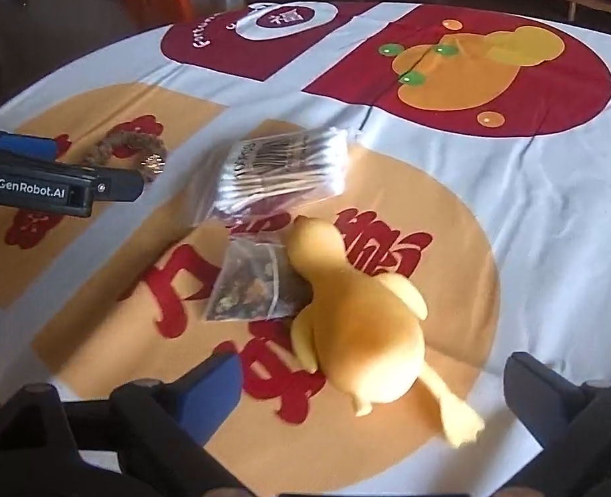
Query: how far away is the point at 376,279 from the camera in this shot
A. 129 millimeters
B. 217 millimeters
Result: B
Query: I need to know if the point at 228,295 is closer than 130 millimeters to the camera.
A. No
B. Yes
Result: A
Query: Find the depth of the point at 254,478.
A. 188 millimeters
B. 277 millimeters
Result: A
